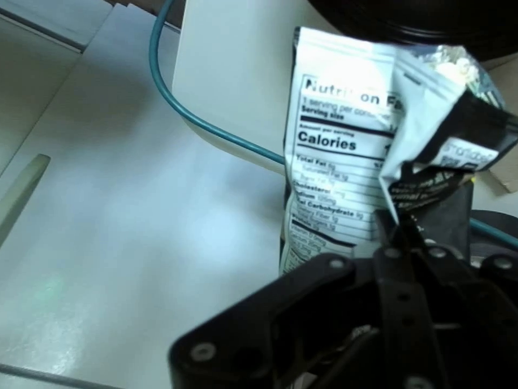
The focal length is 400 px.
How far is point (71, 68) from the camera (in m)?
1.034
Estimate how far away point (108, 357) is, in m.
0.849
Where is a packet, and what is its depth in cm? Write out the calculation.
Location: (383, 115)
Opposite edges: (284, 149), (477, 170)
Size in pixels = √((477 − 284)² + (170 − 149)²) = 194 px
Physical size ≈ 7.4 cm
Distance from the camera = focal length × physical size / size in pixels = 400 × 7.4 / 194 = 15.3 cm
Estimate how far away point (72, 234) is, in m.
0.890
